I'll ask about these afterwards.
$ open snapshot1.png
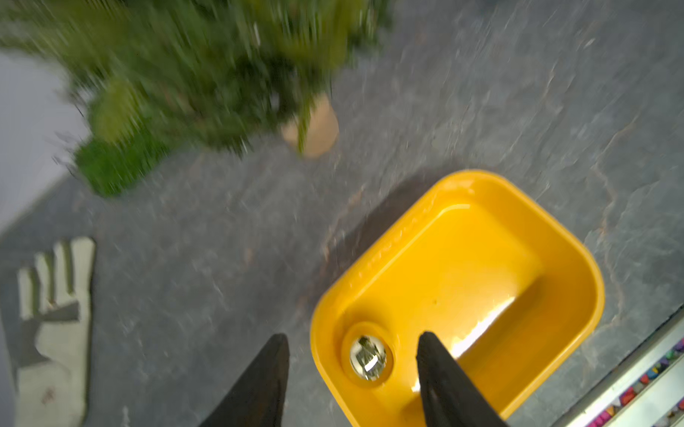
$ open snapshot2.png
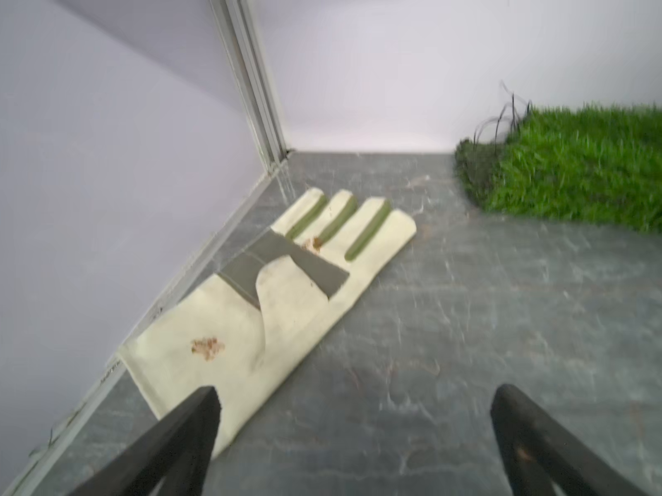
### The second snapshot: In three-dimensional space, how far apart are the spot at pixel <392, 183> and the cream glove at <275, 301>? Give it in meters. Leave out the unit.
0.20

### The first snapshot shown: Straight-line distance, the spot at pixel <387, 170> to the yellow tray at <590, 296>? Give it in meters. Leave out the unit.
0.23

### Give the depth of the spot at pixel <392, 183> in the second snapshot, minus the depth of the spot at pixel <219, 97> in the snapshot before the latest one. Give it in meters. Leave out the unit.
0.20

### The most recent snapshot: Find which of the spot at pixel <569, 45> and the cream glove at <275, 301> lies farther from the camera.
spot at pixel <569, 45>

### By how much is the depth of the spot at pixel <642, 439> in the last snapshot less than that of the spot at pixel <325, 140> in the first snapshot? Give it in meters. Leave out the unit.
0.20

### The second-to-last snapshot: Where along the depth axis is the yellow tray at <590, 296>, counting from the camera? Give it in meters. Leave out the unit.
0.21

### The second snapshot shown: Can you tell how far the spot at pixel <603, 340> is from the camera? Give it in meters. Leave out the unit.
0.18

